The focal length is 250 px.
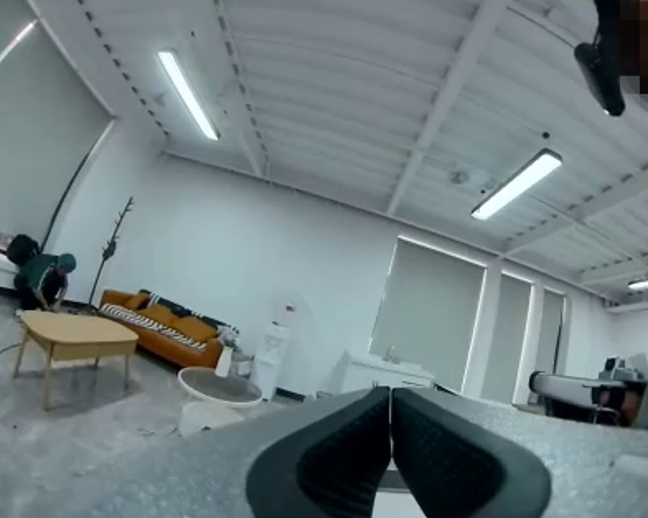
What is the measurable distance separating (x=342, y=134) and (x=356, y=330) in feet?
8.150

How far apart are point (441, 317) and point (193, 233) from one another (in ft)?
12.938

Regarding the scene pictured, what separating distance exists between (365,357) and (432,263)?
5.812ft

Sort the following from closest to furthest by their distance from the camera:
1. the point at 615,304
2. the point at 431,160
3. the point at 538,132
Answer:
1. the point at 538,132
2. the point at 431,160
3. the point at 615,304

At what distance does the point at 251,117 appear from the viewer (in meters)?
2.803

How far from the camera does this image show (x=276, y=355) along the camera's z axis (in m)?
2.941

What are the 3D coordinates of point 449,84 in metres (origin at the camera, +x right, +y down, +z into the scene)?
(0.771, -1.194, 1.333)

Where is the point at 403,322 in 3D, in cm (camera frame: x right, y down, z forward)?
(111.2, 92.4, 338.3)

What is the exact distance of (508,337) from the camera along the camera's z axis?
322.5 cm

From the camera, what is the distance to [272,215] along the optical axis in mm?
3780

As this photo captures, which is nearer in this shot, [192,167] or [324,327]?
[324,327]

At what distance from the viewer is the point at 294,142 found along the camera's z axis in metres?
3.009

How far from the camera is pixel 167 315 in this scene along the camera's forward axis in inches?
123.99

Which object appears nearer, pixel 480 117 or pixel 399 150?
pixel 480 117

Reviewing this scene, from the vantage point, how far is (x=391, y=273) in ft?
11.613

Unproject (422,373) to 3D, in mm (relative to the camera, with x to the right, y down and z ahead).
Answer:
(1126, 1384, 2627)

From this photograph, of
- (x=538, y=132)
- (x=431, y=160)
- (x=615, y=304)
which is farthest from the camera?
(x=615, y=304)

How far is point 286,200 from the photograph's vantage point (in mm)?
3829

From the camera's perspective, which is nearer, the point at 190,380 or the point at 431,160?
the point at 190,380

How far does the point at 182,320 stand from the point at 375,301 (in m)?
2.590

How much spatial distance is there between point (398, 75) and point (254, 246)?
2843 mm

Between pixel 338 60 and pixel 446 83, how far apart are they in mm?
878

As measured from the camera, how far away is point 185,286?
3.591 m
